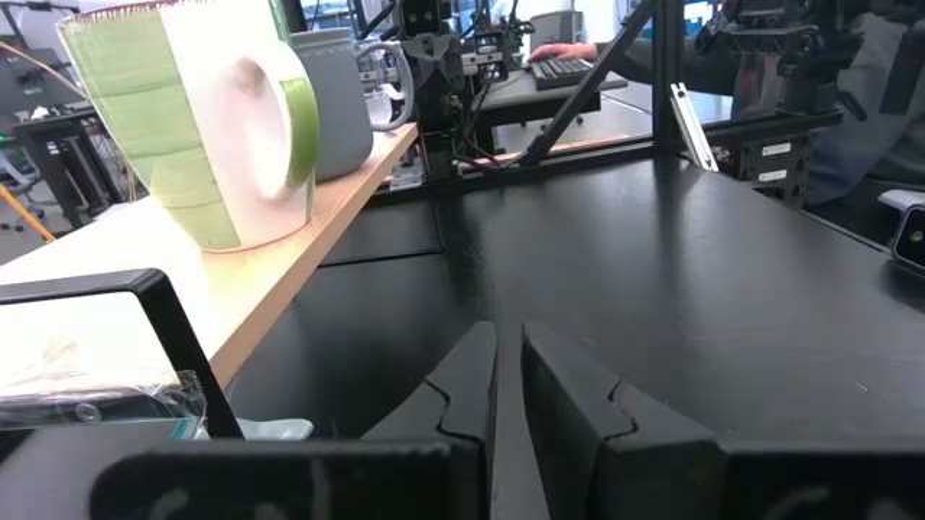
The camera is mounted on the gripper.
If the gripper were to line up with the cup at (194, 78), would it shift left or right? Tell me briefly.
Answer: Going by the photo, left.
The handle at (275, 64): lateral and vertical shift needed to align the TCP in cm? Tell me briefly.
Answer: Correction is 8.0 cm to the left and 6.6 cm up.
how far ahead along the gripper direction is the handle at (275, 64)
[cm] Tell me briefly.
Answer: I'd say 8.6 cm.
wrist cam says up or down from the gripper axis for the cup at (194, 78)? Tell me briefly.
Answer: The answer is up.
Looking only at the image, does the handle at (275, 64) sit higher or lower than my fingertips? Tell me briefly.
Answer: In the image, the handle at (275, 64) appears higher than the fingertips.
